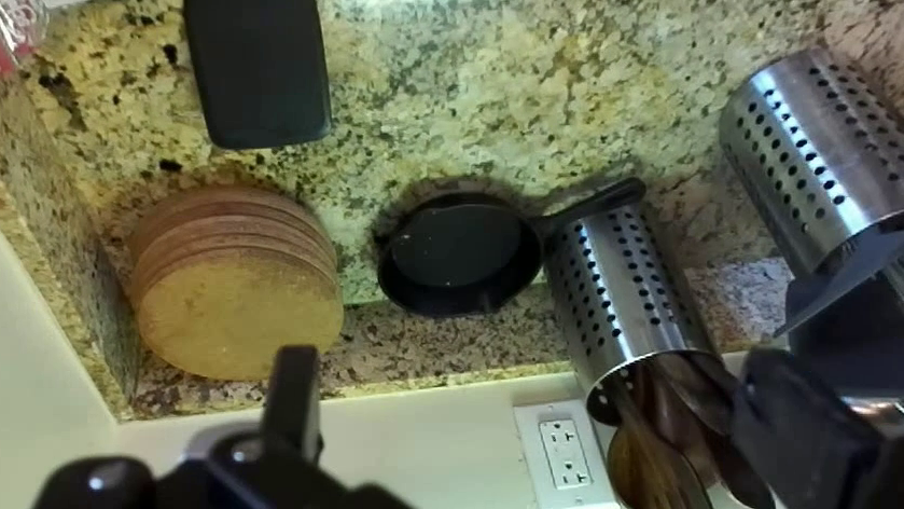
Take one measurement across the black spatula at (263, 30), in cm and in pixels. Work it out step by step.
True size: about 9.2 cm
Edge pixels: (188, 43), (319, 22)
Size in the image = sqrt((319 - 188)^2 + (43 - 22)^2) = 133 px
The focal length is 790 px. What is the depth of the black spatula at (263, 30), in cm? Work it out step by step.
Depth = focal length * true size / size in the image = 790 * 9.2 / 133 = 54.6 cm
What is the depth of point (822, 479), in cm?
13.1
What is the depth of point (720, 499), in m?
0.705
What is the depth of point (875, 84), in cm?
63.0
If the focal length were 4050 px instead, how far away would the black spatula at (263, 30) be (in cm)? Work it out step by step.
Depth = focal length * true size / size in the image = 4050 * 9.2 / 133 = 280.2 cm
